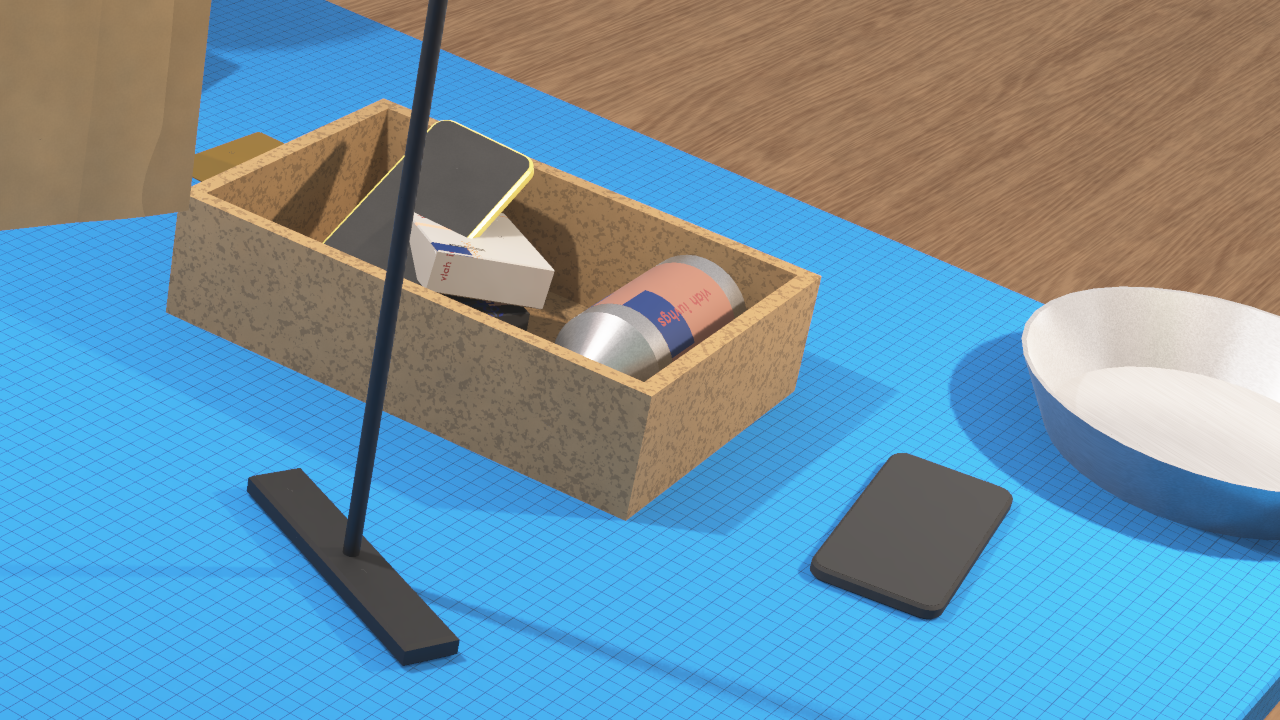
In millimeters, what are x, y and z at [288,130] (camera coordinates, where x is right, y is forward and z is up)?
(-226, 1833, 148)

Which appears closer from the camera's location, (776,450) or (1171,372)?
(776,450)

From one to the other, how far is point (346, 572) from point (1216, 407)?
603 mm

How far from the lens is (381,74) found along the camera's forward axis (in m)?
1.941

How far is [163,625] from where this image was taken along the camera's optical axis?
132.3 centimetres

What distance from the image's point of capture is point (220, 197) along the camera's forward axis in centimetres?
157.4

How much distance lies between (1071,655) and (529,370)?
0.313 metres

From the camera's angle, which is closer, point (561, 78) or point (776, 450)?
point (776, 450)

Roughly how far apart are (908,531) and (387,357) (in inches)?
12.91

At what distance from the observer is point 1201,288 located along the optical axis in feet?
11.375

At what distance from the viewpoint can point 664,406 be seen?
1.468m

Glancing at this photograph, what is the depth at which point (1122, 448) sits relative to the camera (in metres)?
1.564

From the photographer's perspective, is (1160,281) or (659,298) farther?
(1160,281)

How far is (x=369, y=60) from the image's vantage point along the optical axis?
1959 mm

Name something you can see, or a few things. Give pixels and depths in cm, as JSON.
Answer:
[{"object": "box", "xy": [480, 263], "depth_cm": 157.0}]

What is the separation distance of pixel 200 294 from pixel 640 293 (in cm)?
24.3

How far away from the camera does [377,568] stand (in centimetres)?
137.6

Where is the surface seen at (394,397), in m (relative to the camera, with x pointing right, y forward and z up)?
(-0.132, 1.529, -0.020)
